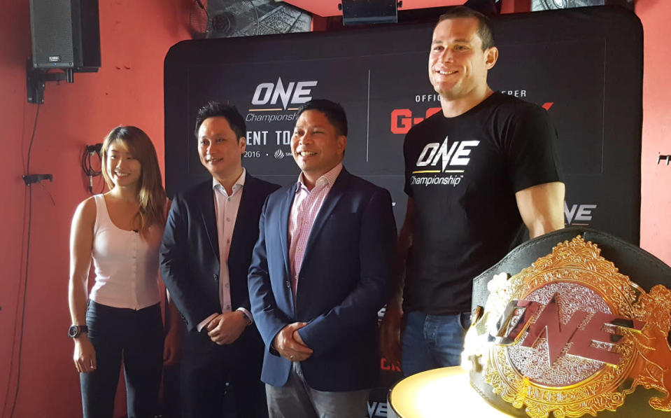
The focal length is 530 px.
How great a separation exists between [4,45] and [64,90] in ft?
1.12

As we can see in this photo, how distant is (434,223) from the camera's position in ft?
5.37

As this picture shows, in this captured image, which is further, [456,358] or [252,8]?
[252,8]

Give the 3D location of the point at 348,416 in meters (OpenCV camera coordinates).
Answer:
(0.04, 0.65, 1.68)

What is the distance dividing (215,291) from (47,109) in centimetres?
153

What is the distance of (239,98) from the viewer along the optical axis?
3.09 meters

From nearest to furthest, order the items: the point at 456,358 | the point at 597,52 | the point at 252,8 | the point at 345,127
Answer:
the point at 456,358, the point at 345,127, the point at 597,52, the point at 252,8

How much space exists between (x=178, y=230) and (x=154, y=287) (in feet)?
1.08

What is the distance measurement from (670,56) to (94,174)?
10.1 feet

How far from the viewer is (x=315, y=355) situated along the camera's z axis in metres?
1.65

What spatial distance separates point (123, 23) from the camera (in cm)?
317

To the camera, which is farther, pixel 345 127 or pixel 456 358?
pixel 345 127

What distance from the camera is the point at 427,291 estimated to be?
5.34 ft

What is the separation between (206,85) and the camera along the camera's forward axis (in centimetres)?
311

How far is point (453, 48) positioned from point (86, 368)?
1.80 m

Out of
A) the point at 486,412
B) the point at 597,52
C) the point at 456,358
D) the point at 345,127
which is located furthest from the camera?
the point at 597,52

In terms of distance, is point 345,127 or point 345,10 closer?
point 345,127

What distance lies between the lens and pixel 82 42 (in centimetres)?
261

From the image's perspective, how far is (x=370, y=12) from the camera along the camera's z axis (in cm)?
279

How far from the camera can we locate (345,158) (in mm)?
2893

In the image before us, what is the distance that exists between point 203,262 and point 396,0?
5.60 feet

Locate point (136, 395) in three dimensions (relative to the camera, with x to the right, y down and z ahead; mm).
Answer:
(-809, 761, 2170)

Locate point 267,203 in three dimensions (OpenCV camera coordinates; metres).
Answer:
(-0.24, -0.02, 1.91)
